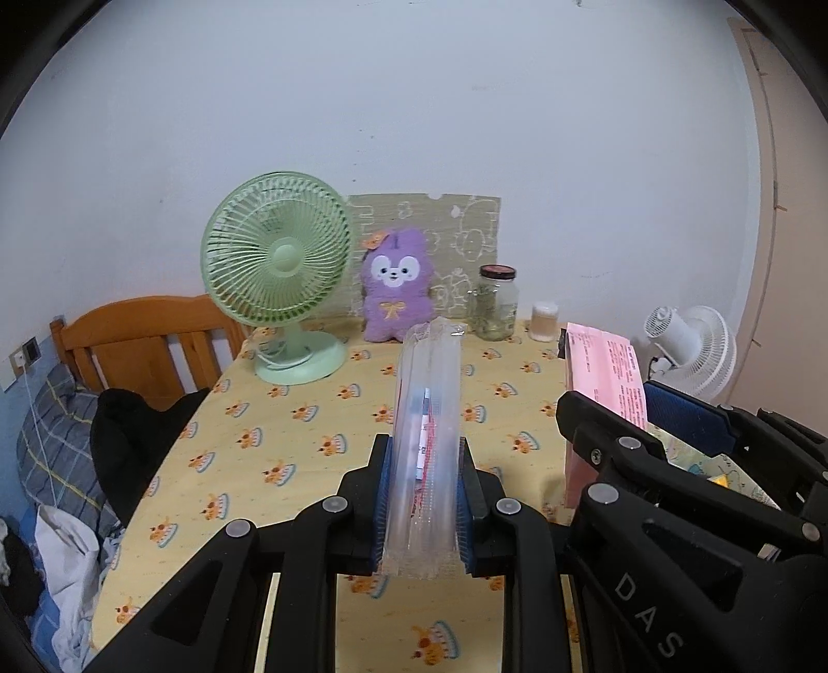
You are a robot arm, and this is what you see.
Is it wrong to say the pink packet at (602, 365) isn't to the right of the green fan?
Yes.
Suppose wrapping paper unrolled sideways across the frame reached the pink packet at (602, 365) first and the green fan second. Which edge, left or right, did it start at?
Right.
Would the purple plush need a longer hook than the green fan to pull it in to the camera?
Yes.
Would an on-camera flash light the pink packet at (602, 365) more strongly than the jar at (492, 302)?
Yes.
